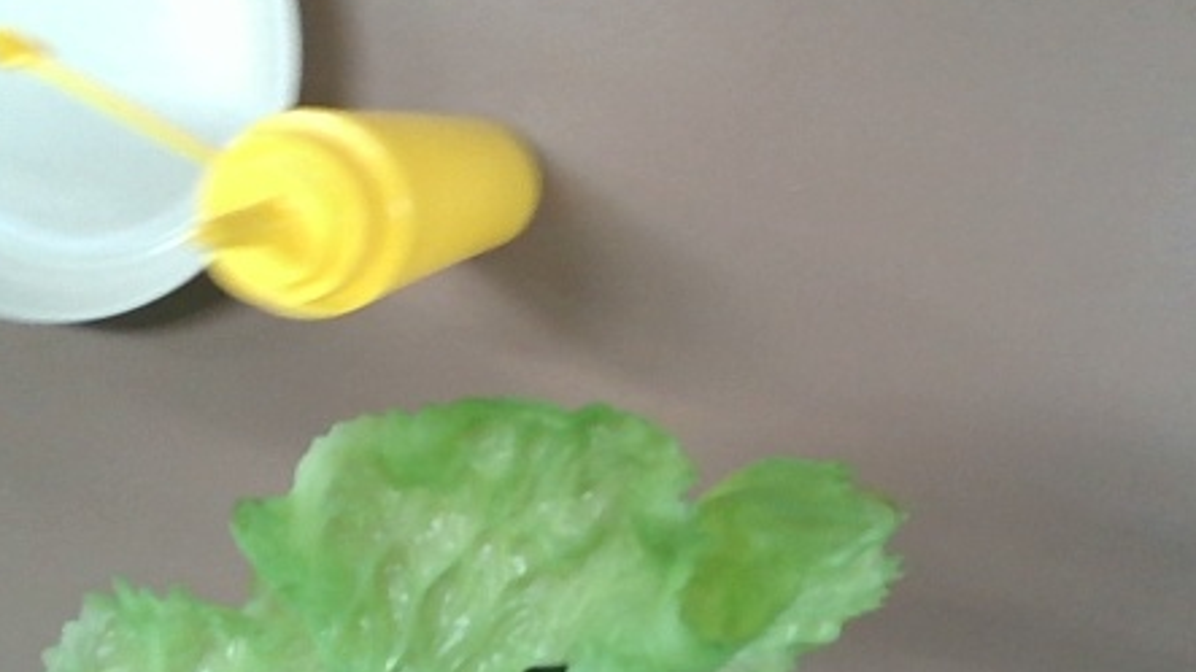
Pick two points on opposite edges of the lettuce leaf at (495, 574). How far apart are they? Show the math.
Physical size ≈ 13.6 cm
Endpoints: (61, 642), (893, 512)
Size in pixels = √((893 - 61)² + (642 - 512)²) = 842 px
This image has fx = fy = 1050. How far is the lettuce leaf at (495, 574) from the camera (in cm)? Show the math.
Distance = focal length × physical size / size in pixels = 1050 × 13.6 / 842 = 17.0 cm
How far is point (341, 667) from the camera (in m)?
0.157
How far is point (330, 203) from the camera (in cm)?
22.1
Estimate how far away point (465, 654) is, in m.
0.156
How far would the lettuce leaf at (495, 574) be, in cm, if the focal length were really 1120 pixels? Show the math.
Distance = focal length × physical size / size in pixels = 1120 × 13.6 / 842 = 18.1 cm
